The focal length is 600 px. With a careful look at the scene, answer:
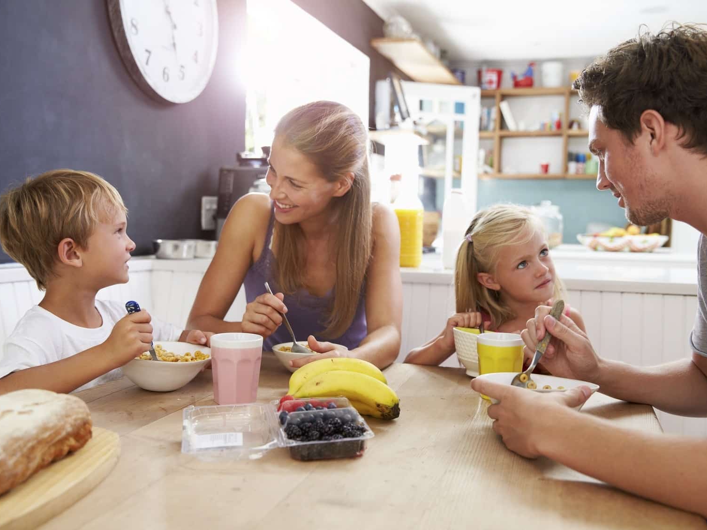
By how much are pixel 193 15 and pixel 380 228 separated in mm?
1619

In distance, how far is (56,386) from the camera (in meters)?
1.12

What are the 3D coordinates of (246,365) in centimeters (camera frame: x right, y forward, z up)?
(-19, 107, -18)

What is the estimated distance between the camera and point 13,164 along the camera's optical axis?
1886 millimetres

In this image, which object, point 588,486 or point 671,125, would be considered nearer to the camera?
point 588,486

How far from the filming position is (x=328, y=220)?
184 centimetres

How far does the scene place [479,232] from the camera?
1833 millimetres

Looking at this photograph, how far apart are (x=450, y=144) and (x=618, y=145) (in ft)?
16.4

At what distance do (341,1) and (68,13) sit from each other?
9.08ft

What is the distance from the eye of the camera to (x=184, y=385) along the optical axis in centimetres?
121

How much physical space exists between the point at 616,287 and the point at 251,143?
2323 millimetres

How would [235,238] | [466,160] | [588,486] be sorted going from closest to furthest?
[588,486] → [235,238] → [466,160]

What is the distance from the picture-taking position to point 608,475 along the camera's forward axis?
2.44 feet

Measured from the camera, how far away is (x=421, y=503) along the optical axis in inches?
27.7

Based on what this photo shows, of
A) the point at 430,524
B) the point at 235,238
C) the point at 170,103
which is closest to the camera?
the point at 430,524

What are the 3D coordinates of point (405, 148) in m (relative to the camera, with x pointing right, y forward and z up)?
(0.29, 3.33, 0.64)

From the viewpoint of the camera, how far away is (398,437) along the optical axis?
0.93 meters

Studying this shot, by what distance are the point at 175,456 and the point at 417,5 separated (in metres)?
4.90

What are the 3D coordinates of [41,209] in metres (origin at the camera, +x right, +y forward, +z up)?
(-0.69, 1.35, 0.12)

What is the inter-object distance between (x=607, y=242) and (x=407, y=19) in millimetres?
2736

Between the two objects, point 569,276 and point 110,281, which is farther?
point 569,276

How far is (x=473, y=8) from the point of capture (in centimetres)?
509

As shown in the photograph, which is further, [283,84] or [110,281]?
[283,84]
